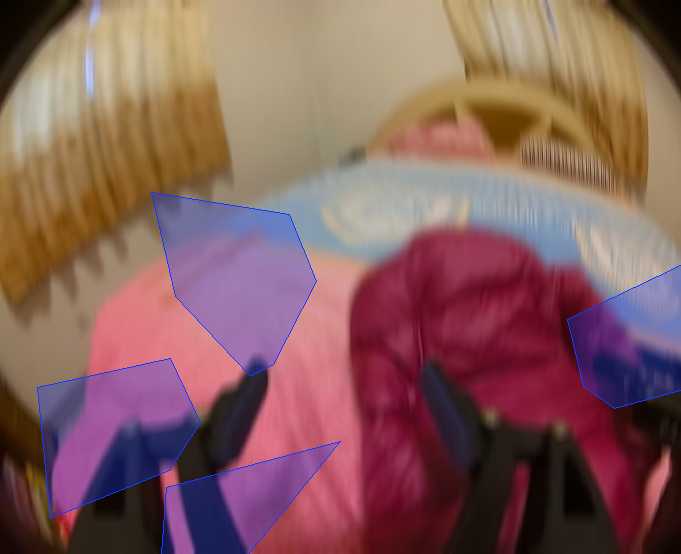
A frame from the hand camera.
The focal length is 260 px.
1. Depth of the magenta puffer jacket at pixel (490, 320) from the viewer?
I'd estimate 14.6 centimeters.
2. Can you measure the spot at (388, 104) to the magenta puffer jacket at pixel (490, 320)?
It comes to 185.9 centimeters.
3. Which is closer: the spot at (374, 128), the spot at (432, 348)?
The spot at (432, 348) is closest.
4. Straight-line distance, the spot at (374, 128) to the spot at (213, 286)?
My estimate is 175.9 centimeters.
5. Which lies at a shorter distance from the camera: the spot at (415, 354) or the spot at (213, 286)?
The spot at (415, 354) is in front.
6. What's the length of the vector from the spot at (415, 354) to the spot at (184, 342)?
I'd say 26.6 centimeters.
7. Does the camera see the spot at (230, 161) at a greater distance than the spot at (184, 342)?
yes
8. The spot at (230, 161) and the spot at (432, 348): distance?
approx 152.4 centimeters
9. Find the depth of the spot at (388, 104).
Maybe 144.6 centimeters.
